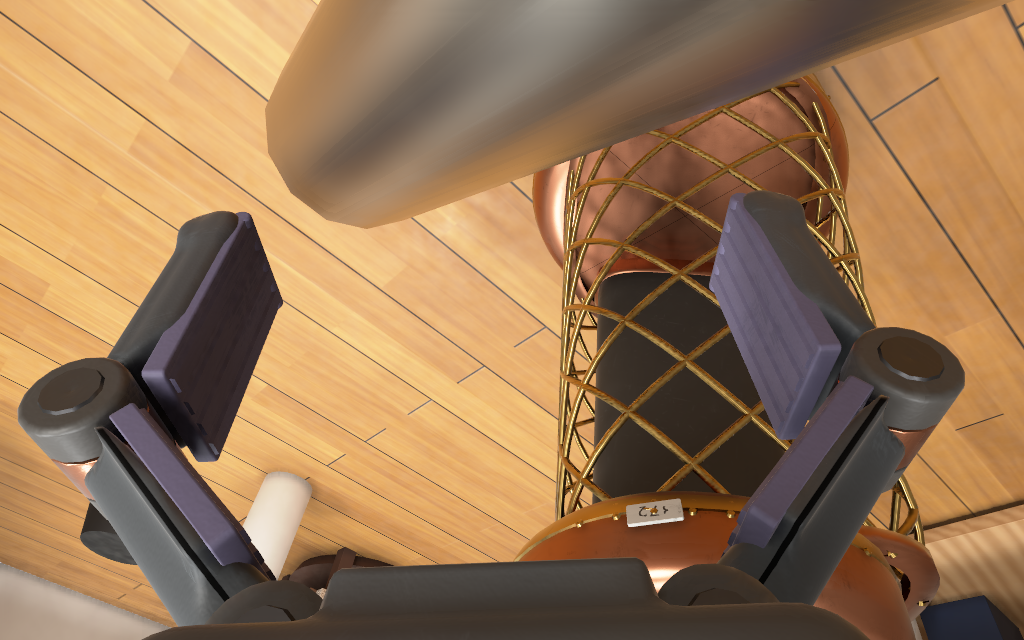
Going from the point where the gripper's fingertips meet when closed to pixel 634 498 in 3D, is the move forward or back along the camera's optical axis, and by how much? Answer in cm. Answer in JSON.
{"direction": "forward", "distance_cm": 39.1}

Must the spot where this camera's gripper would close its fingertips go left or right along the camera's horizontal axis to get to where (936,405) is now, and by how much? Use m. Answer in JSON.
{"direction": "right", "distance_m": 0.063}

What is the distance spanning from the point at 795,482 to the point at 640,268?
44.62 inches

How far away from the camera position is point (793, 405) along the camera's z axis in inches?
4.13

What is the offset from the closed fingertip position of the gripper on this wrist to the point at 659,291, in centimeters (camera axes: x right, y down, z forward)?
(17.6, -1.8, 59.6)

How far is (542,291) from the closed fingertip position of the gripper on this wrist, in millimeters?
1427

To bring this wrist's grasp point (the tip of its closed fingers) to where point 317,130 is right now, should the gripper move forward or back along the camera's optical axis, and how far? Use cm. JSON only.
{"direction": "back", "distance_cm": 4.5}

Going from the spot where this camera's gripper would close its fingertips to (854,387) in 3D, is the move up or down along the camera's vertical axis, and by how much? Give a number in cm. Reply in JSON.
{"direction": "down", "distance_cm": 2.5}

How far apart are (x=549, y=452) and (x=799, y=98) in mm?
1351

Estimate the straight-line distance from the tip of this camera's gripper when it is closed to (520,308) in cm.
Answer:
147.1

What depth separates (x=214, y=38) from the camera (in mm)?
1216

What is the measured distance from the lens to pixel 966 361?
1.55 metres

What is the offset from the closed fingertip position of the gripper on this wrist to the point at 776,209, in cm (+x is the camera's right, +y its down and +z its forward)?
(5.4, -0.5, -1.6)

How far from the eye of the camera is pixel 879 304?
4.805 feet

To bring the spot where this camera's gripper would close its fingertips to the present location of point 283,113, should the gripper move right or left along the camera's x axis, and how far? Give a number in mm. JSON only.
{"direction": "left", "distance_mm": 33}

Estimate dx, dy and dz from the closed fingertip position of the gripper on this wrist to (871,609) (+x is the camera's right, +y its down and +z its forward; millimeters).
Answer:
(272, 232, 334)

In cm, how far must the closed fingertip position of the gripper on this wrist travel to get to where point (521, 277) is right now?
140.3

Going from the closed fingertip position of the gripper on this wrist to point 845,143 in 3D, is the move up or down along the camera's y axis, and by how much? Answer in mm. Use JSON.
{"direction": "up", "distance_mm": 278}

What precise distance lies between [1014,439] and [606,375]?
4.691ft

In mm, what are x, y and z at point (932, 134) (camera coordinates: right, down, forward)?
(789, -348, 1180)
